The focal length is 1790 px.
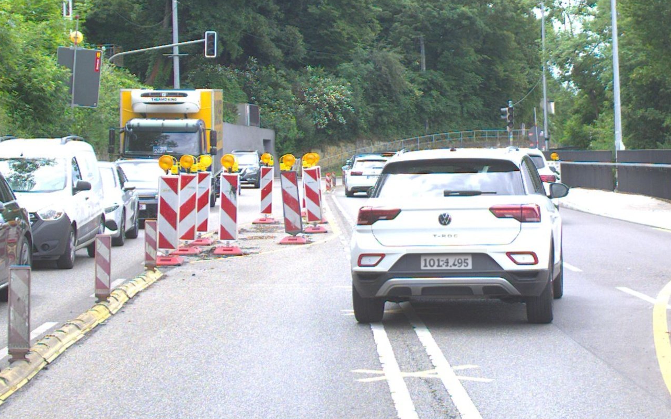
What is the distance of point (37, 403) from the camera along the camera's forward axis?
11178 mm

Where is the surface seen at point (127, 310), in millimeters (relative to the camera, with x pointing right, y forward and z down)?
(-1959, 16876, 944)

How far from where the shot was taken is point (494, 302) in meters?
14.7

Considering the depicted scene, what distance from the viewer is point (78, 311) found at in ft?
57.7

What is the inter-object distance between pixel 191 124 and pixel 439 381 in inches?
1451

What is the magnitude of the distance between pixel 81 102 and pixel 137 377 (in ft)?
121

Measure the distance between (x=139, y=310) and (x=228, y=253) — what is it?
1015cm

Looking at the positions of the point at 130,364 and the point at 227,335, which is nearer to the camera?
the point at 130,364

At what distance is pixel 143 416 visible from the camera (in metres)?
10.6

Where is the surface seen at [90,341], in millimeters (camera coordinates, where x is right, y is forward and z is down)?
(-1996, 14655, 1068)

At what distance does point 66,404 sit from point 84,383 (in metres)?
1.08

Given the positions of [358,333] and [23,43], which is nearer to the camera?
[358,333]

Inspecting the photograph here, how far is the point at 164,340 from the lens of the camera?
1491 cm

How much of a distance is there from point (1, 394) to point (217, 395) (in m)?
1.42

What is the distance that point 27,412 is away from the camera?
1078 cm

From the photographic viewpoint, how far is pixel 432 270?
14.8 m

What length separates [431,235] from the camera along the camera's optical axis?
1482cm

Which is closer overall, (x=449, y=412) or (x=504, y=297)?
(x=449, y=412)

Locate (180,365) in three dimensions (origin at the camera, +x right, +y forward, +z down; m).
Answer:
(-1.14, 13.10, 1.13)

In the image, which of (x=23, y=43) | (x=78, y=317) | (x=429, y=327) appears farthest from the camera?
(x=23, y=43)

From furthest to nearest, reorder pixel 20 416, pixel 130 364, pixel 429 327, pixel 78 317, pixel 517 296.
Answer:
pixel 78 317, pixel 429 327, pixel 517 296, pixel 130 364, pixel 20 416

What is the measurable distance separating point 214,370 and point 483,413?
2819 mm

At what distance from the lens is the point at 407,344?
14.5 meters
